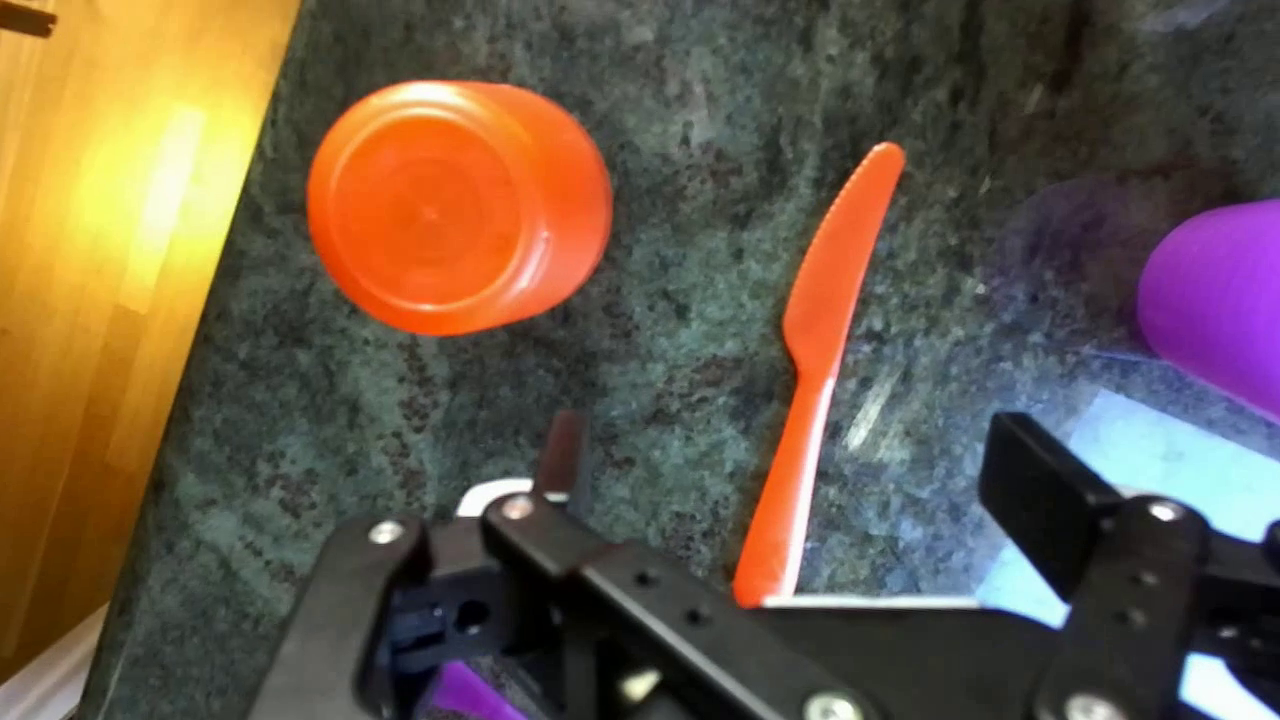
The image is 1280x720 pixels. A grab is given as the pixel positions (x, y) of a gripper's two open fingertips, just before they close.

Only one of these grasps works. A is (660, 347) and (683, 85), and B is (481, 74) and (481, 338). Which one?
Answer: B

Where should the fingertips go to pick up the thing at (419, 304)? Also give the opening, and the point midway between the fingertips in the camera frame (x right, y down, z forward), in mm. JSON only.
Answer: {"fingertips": [[449, 52], [494, 354]], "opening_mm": 78, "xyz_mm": [-46, -40, 194]}

